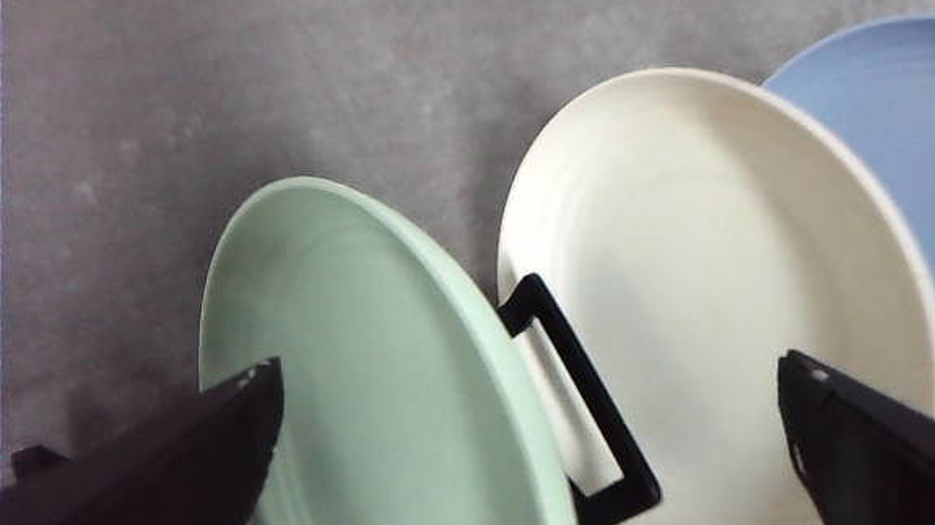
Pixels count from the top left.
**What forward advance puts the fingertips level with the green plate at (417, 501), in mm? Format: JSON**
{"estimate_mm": 89}

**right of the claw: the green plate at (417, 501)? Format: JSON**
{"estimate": false}

